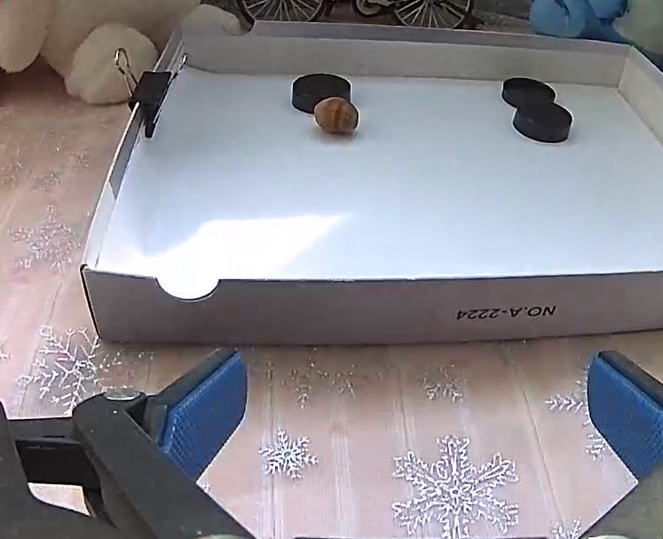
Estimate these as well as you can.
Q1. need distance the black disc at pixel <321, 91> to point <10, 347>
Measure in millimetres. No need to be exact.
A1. 219

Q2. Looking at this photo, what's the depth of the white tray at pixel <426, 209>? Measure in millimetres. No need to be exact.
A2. 302

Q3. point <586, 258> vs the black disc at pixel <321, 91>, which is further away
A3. black disc at pixel <321, 91>

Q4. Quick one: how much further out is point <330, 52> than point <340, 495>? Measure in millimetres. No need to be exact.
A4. 195

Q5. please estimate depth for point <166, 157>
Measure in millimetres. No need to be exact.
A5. 317

